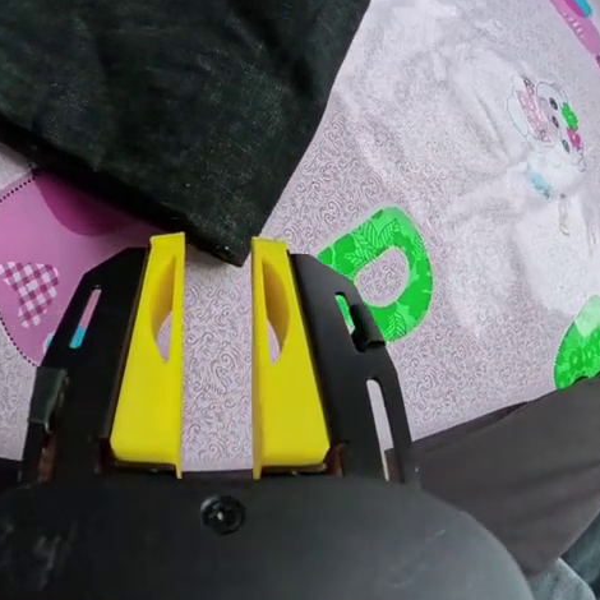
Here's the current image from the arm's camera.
The spot at (318, 194) sits 229 mm from the camera.
The spot at (239, 336) sits 217 mm from the camera.
The spot at (313, 42) sits 192 mm from the camera.
The spot at (432, 184) sits 255 mm from the camera.
The spot at (441, 210) sits 257 mm from the camera.
